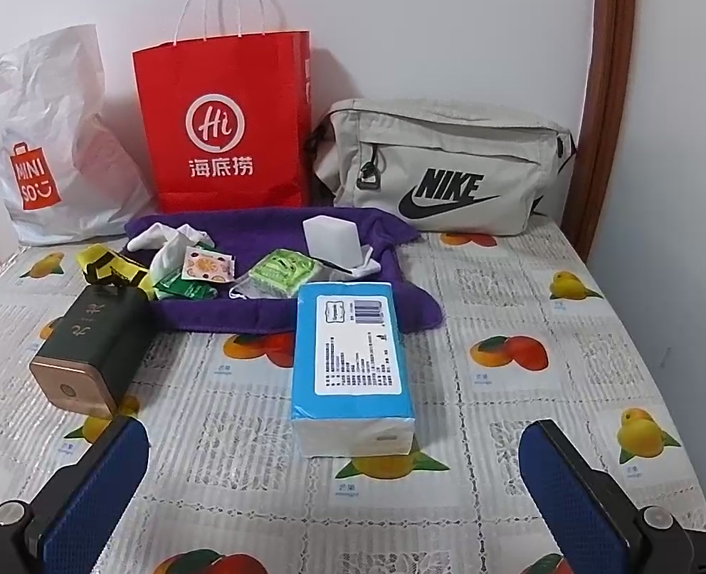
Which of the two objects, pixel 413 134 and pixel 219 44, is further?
pixel 413 134

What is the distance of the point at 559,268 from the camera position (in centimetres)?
56.5

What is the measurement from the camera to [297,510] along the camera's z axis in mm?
289

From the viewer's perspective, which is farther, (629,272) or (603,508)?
(629,272)

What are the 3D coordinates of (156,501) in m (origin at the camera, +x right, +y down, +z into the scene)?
(-0.150, 0.165, 0.283)

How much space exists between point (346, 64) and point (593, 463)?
2.060 ft

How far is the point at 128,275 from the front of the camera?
0.465m

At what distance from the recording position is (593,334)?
455 millimetres

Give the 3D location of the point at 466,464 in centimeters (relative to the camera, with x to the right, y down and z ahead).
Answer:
(9.2, 14.2, 32.3)

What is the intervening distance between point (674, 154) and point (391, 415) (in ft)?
1.823

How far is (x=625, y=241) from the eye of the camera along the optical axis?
63.9cm

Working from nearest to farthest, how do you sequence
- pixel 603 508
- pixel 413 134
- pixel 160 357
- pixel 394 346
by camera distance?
pixel 603 508 → pixel 394 346 → pixel 160 357 → pixel 413 134

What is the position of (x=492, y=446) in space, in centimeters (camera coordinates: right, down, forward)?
(11.8, 13.3, 33.8)

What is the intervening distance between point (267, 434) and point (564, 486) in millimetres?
301

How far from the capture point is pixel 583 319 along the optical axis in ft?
1.560

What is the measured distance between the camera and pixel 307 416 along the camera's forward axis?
299 millimetres

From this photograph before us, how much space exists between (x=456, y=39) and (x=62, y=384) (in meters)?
0.700

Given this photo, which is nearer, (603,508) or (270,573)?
(603,508)

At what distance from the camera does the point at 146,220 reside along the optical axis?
0.570 metres

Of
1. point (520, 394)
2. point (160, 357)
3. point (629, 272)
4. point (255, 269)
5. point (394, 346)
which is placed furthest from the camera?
point (629, 272)

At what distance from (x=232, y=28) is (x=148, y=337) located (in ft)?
1.601

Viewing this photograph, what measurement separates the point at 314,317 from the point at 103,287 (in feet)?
0.748

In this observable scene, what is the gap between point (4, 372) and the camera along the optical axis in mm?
369
